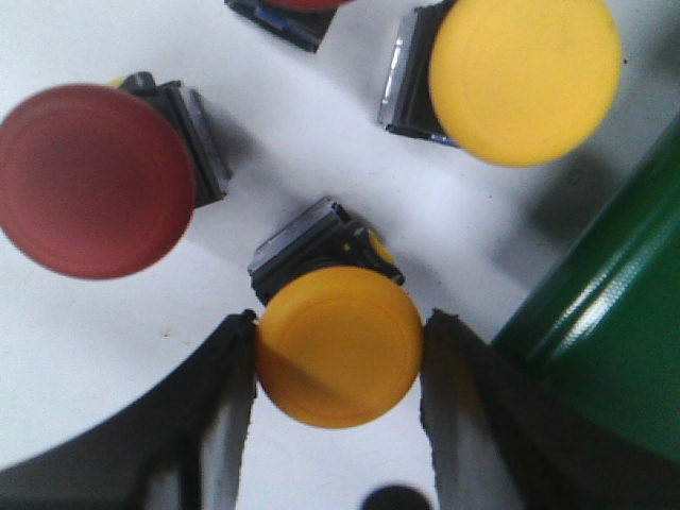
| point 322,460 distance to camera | 211 mm. |
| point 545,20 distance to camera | 102 mm. |
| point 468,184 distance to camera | 188 mm. |
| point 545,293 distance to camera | 133 mm. |
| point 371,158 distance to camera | 182 mm. |
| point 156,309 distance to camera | 188 mm. |
